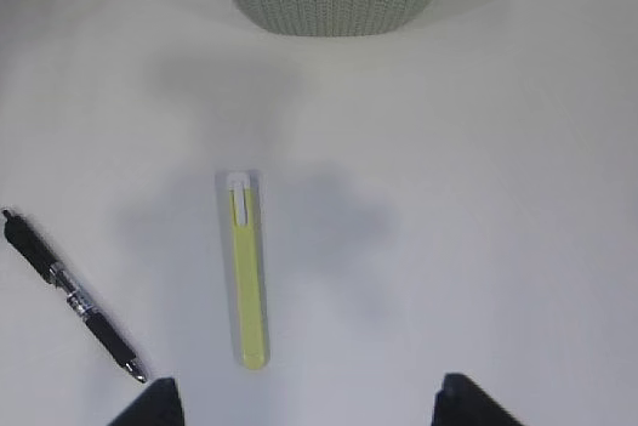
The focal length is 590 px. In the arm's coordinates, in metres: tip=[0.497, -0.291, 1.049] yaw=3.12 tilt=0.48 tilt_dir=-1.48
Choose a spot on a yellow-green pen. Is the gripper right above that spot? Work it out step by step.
Yellow-green pen: pixel (246, 270)
Where the gripper would land: (319, 329)
Error right in the picture ≈ -0.047 m
Error up in the picture ≈ 0.038 m
Picture right, in the arm's axes = (cos(yaw), sin(yaw)) = (cos(3.12), sin(3.12)) = (-1.000, 0.022)
Picture up, in the arm's axes = (-sin(yaw), cos(yaw)) = (-0.022, -1.000)
Move = error right · picture right + error up · picture up = -0.047 · (-1.000, 0.022) + 0.038 · (-0.022, -1.000) = (0.046, -0.039) m
Goal = tip + move = (0.497, -0.291) + (0.046, -0.039) = (0.543, -0.330) m
Length of the move = √(0.046² + (-0.039)²) = 0.060 m
Lined up (within 0.02 m)? 0.060 ≥ 0.02, so no
